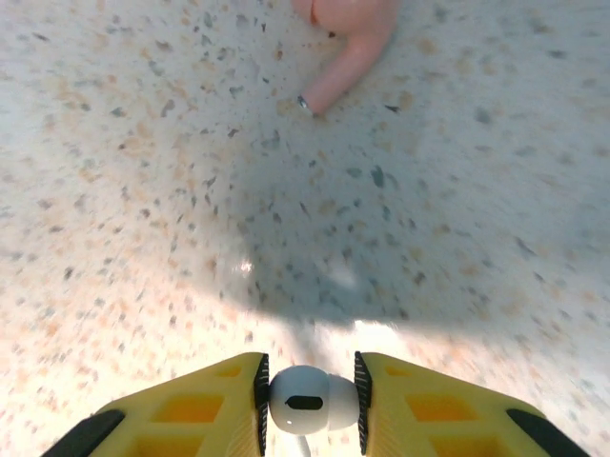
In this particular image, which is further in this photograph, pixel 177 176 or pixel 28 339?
pixel 28 339

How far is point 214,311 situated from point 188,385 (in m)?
0.040

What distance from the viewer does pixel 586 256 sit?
0.296 feet

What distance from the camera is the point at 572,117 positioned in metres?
0.080

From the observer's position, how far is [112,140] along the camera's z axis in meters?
0.097

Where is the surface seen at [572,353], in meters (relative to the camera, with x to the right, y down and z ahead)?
(0.072, 0.033, 0.100)

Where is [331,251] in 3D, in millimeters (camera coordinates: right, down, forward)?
(7, 5, 99)

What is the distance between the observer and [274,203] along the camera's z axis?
0.316 ft

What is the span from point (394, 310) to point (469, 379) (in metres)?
0.031

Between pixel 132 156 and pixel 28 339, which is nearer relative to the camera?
pixel 132 156

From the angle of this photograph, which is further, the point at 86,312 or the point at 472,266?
the point at 86,312

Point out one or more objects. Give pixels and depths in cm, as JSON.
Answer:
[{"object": "salmon bud", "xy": [354, 64], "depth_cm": 7.8}, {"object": "white bud", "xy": [310, 404], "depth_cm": 8.8}, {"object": "worktop", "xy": [143, 190], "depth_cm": 10.0}]

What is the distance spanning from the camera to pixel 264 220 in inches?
3.88

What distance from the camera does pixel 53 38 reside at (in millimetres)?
89

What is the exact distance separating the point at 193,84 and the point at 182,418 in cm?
7.4

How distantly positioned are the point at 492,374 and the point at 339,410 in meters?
0.047

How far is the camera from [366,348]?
108 mm

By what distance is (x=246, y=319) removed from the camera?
4.34 inches
